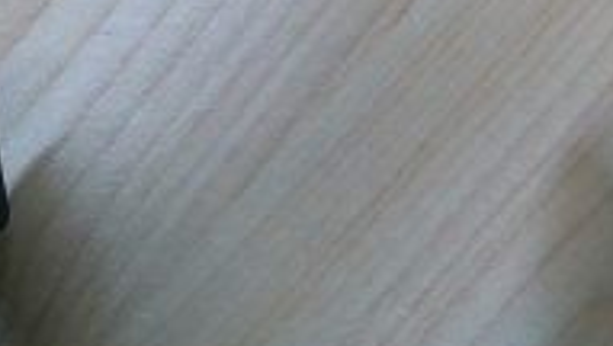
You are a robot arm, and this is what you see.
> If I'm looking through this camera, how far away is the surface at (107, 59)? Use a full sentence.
The surface at (107, 59) lies at roughly 10.4 centimeters from the camera.
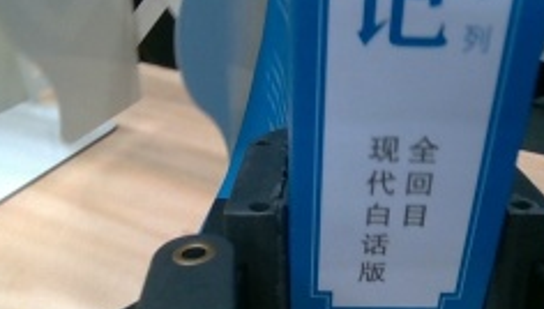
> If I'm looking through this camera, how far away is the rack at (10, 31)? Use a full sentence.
The rack at (10, 31) lies at roughly 25.0 centimeters from the camera.
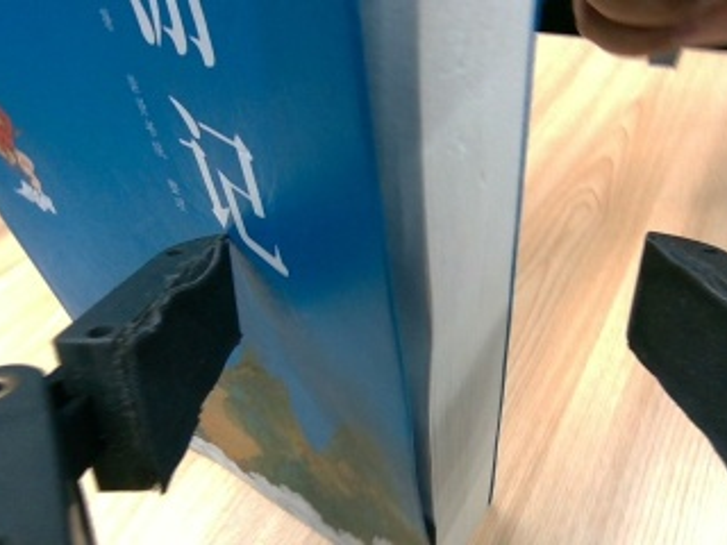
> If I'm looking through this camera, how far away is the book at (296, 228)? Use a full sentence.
The book at (296, 228) lies at roughly 8.6 centimeters from the camera.
